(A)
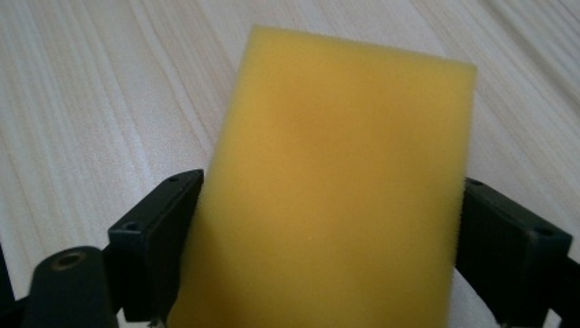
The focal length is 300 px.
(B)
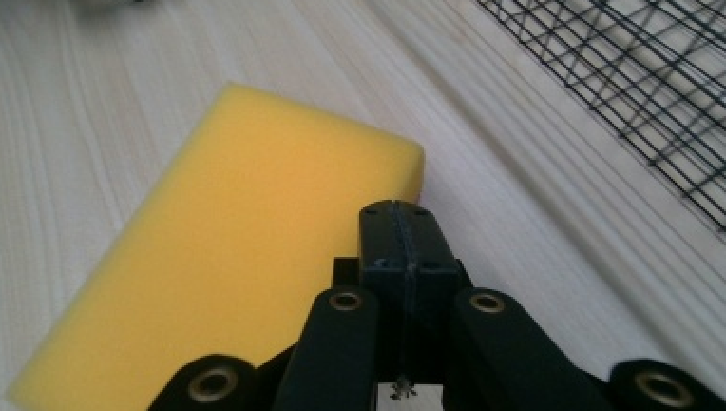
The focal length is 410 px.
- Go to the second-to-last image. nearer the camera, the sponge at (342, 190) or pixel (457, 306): the sponge at (342, 190)
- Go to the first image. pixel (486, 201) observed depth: 73 mm
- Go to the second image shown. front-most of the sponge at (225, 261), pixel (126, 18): the sponge at (225, 261)
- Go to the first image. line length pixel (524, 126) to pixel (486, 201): 64 mm
